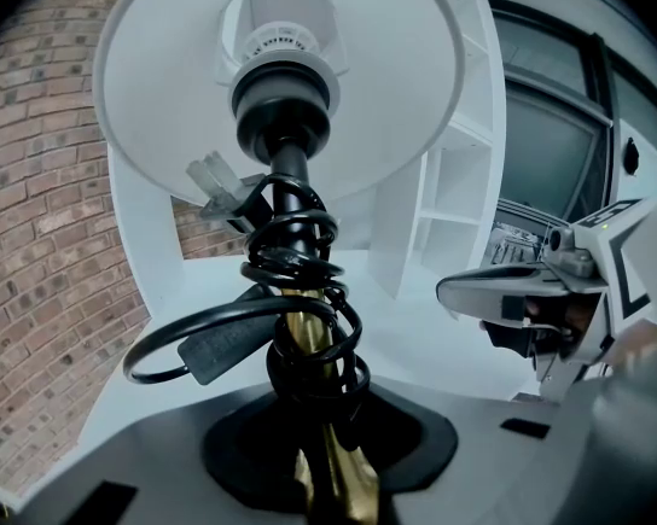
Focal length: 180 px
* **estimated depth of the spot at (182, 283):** 53 cm
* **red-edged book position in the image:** not in view
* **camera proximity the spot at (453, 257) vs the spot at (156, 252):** the spot at (156, 252)
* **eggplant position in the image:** no eggplant in view
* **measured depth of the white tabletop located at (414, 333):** 39 cm
